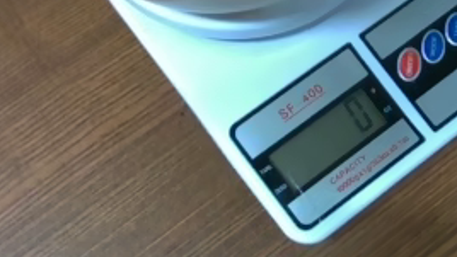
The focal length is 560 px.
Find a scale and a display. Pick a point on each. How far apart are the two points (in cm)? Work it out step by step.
Scale: at (335, 82), depth ≈ 24.6 cm
Display: at (353, 119), depth ≈ 24.4 cm
Offset across the image ≈ 1.9 cm
Depth offset = 24.6 - 24.4 = 0.2 cm
Distance = √(offset across the image² + depth offset²) = √(1.9² + 0.2²) = 1.9 cm
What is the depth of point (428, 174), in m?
0.260
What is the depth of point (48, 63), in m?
0.270
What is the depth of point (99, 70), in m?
0.269
